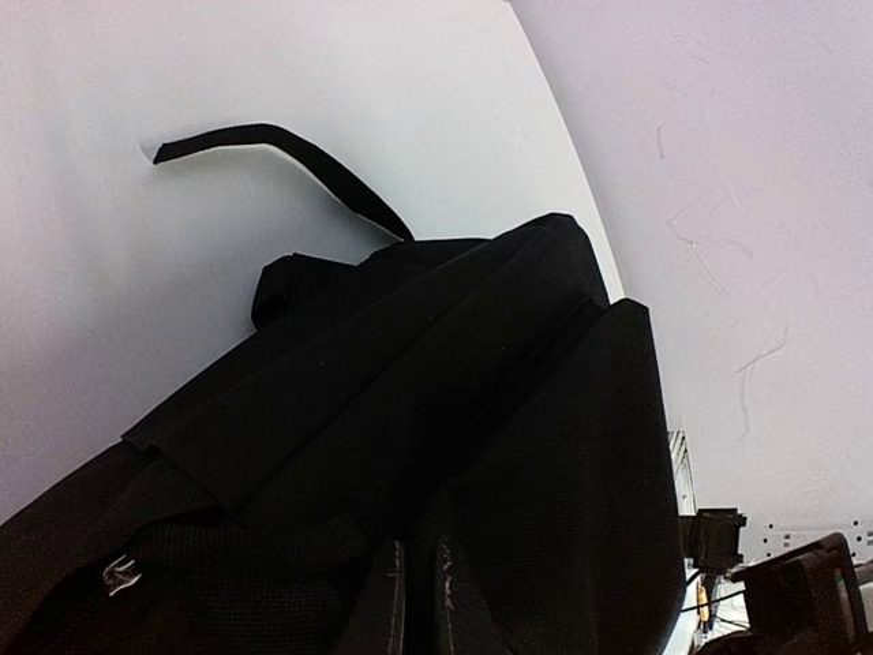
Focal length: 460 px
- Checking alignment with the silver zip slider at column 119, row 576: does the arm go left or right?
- left
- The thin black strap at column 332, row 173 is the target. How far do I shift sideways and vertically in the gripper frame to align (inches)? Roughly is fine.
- left: 2 inches / up: 2 inches
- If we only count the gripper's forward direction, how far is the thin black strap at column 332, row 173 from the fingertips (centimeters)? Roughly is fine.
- 21 centimeters
